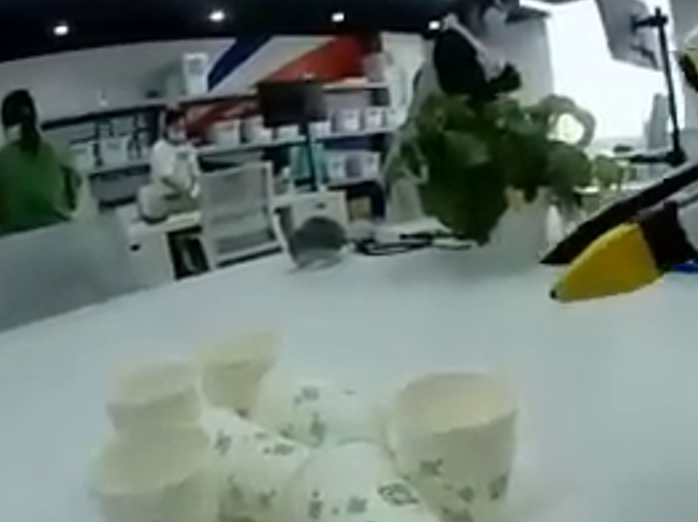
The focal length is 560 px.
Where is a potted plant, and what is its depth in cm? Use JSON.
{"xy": [486, 161], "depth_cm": 82.6}
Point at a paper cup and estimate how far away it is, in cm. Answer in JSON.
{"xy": [451, 419], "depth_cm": 27.8}
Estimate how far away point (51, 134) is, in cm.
448.5
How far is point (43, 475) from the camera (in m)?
0.415
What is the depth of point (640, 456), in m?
0.350
